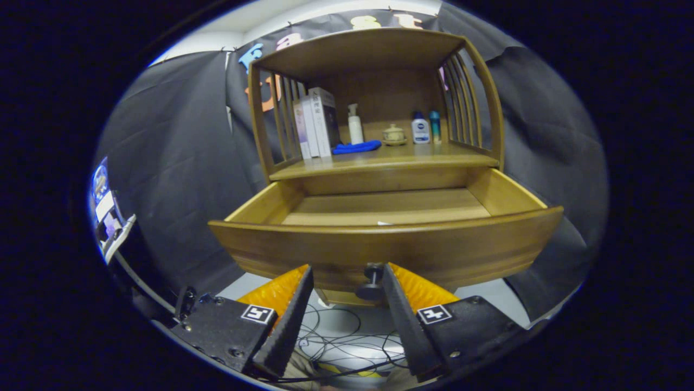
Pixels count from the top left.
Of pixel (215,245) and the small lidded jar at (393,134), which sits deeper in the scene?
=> Pixel (215,245)
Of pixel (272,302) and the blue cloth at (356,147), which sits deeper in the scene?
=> The blue cloth at (356,147)
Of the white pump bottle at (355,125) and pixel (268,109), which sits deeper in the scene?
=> Pixel (268,109)
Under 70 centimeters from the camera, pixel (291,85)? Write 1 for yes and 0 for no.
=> 1
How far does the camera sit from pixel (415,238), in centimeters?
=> 13.0 centimeters
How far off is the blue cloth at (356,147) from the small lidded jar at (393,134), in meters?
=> 0.138 meters
